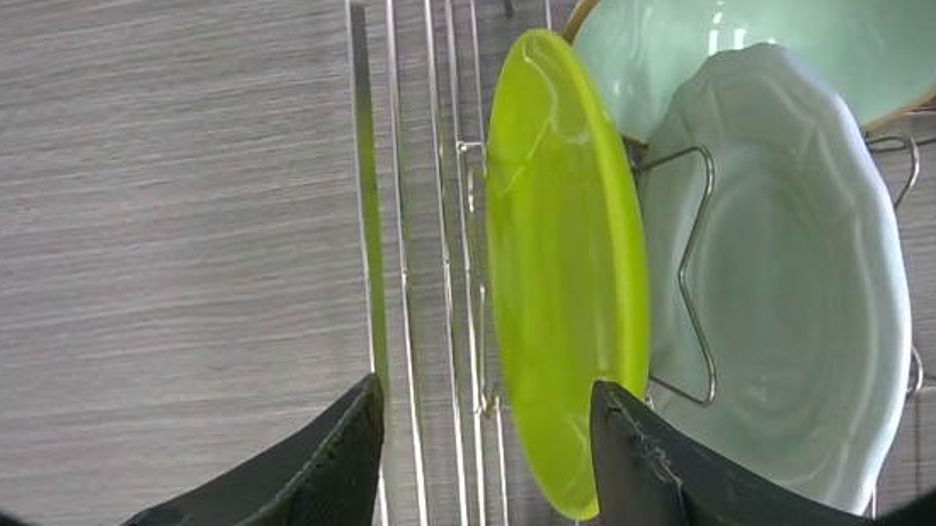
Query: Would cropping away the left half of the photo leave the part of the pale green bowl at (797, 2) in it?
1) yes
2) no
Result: 1
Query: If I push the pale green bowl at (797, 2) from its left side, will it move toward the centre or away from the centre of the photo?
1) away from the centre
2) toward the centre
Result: 1
